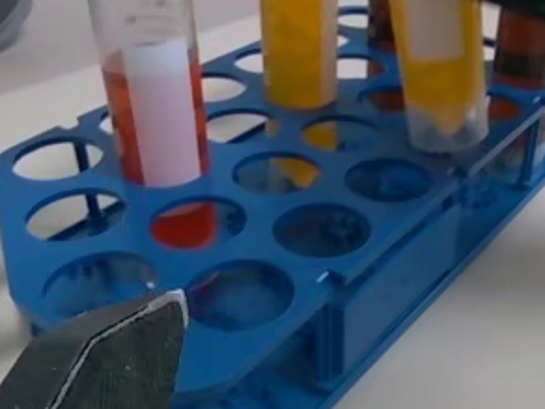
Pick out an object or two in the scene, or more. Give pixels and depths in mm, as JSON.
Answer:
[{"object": "red tube", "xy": [142, 83], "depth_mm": 231}]

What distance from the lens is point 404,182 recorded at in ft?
0.823

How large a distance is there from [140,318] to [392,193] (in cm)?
17.0

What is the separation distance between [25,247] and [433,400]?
12.8 centimetres

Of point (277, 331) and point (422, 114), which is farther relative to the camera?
point (422, 114)

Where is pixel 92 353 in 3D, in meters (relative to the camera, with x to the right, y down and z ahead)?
(-0.018, 0.015, 0.076)

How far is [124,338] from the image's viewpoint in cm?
8.3

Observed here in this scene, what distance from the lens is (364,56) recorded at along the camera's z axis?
0.333 metres

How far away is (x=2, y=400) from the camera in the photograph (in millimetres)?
70

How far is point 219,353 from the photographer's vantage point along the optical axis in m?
0.176

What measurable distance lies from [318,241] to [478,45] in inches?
3.30

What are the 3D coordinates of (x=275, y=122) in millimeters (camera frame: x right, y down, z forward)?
(2, -30, 283)

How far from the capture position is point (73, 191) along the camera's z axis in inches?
9.92

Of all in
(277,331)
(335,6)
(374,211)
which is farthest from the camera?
(335,6)

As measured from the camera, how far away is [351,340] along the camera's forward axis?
222mm

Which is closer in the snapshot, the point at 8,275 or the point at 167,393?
the point at 167,393

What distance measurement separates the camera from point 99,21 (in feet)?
0.738

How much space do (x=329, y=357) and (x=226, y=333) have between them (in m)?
0.042
